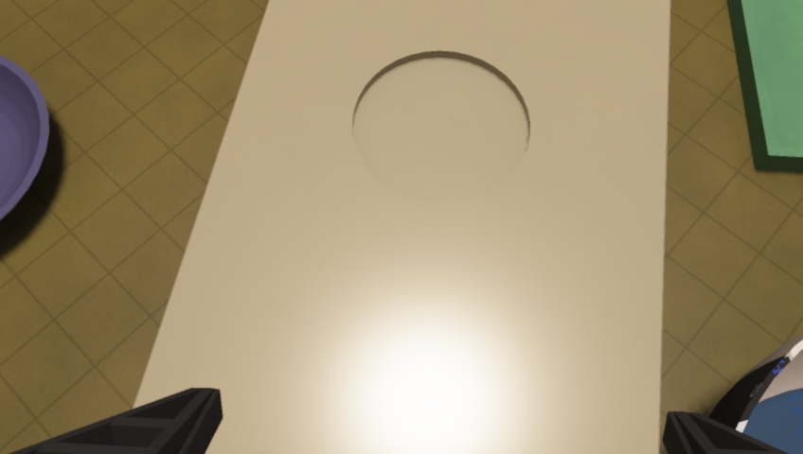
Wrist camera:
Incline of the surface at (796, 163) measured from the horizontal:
90°
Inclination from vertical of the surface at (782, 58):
90°
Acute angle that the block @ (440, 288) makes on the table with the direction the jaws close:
83°
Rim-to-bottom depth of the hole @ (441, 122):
3 mm
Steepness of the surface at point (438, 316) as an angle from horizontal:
0°
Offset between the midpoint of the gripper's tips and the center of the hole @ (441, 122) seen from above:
83 mm
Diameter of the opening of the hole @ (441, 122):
47 mm
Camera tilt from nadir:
23°
